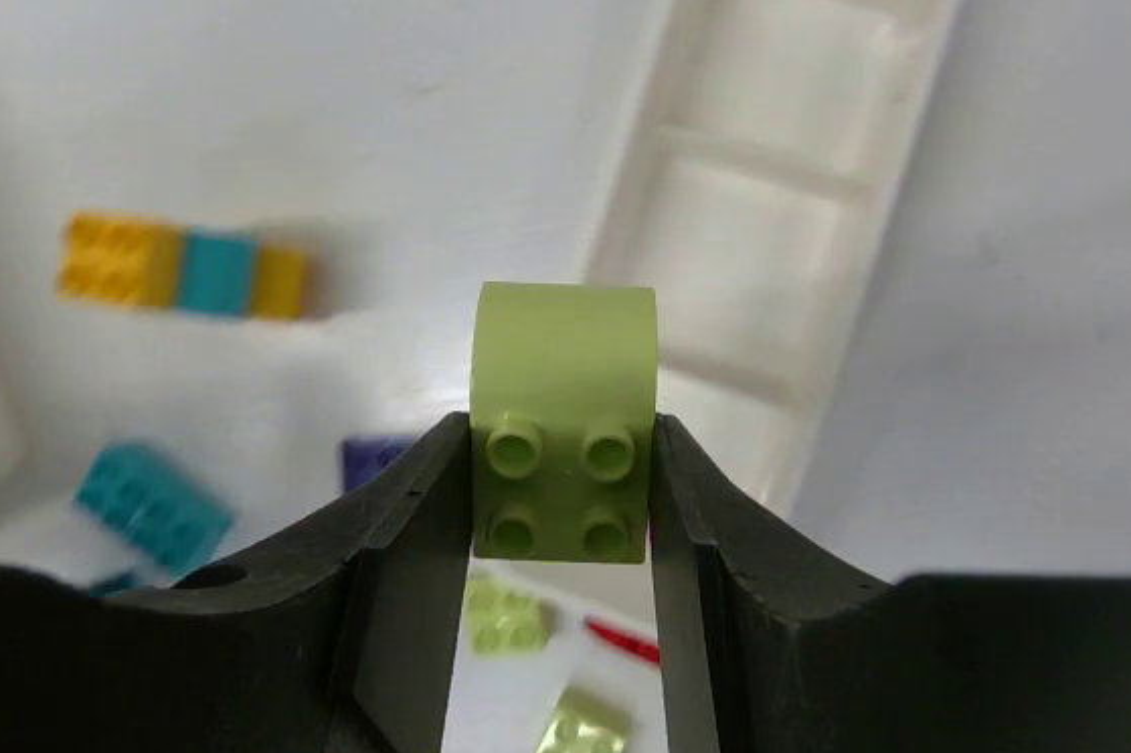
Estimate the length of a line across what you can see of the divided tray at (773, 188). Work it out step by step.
Real size ~ 9.7 cm
Endpoints: (615, 138), (885, 224)
Apparent size = sqrt((885 - 615)**2 + (224 - 138)**2) = 283 px
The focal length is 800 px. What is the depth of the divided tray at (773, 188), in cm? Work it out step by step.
Distance from the camera = focal length * real size / apparent size = 800 * 9.7 / 283 = 27.4 cm
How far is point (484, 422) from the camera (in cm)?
13.3
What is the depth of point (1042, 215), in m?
0.316
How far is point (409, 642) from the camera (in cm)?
9.4
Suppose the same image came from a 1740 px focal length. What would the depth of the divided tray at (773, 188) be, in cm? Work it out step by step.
Distance from the camera = focal length * real size / apparent size = 1740 * 9.7 / 283 = 59.6 cm
